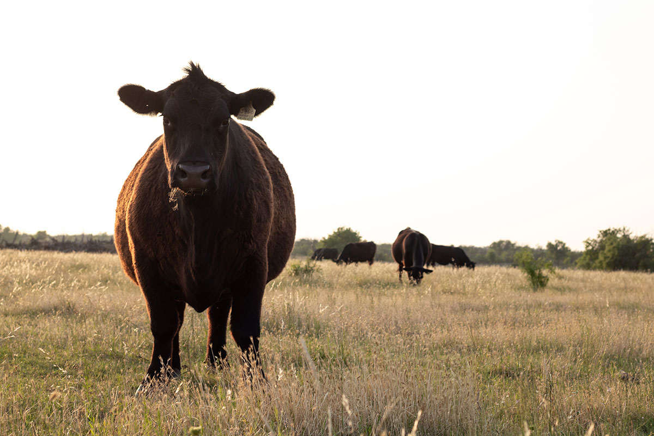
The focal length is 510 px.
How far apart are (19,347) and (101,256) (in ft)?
55.2

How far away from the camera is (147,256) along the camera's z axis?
4.69 metres

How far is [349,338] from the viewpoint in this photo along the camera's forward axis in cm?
635

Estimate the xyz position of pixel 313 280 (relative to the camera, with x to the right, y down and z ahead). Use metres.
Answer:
(-0.42, 1.91, 15.47)

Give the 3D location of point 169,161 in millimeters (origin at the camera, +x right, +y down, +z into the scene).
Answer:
(-1327, -481, 4273)

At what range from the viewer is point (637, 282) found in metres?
18.5

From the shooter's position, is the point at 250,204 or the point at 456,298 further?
the point at 456,298

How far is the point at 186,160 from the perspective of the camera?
3807mm

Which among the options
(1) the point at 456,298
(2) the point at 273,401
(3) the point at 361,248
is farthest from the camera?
(3) the point at 361,248

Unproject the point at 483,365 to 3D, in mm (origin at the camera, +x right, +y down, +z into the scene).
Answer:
(1725, 1635, 5594)

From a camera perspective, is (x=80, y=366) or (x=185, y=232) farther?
(x=80, y=366)

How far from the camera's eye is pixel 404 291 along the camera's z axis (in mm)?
13000

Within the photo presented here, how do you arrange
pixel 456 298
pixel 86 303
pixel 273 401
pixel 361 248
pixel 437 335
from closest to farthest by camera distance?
pixel 273 401
pixel 437 335
pixel 86 303
pixel 456 298
pixel 361 248

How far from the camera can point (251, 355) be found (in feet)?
12.7

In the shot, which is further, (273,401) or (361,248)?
(361,248)

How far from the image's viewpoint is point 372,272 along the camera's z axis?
19531mm

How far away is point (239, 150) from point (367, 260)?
3054 cm

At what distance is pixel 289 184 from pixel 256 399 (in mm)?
4151

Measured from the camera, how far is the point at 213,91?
4520 millimetres

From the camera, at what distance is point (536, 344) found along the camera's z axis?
686cm

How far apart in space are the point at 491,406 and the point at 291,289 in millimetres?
8564

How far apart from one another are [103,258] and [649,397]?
20433mm

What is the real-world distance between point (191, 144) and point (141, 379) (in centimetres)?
267
